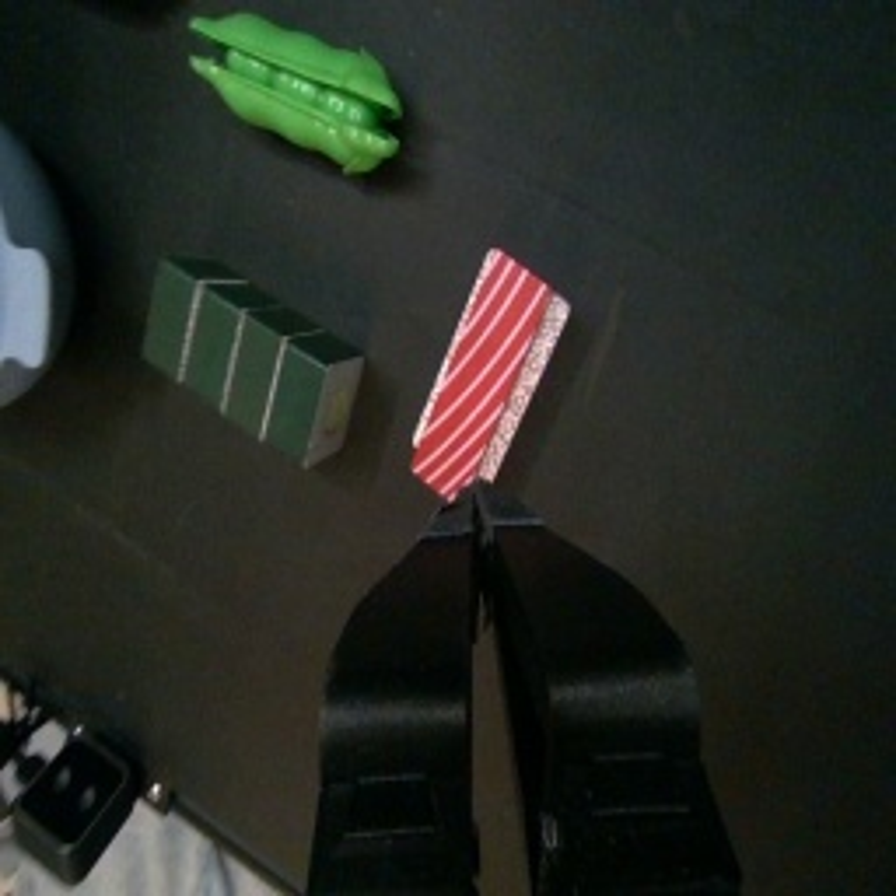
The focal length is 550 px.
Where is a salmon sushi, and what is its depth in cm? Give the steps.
Pixel: (488, 369)
Opposite edges: (442, 361), (529, 399)
Span in the image = sqrt((529 - 442)**2 + (399 - 361)**2) = 95 px
Physical span ~ 3.6 cm
Distance = focal length * physical span / span in the image = 550 * 3.6 / 95 = 20.8 cm
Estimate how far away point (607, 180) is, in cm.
21.8
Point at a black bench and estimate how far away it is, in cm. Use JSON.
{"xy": [719, 215], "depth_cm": 20.9}
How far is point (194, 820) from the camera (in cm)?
32.1
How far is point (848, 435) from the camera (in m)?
0.207
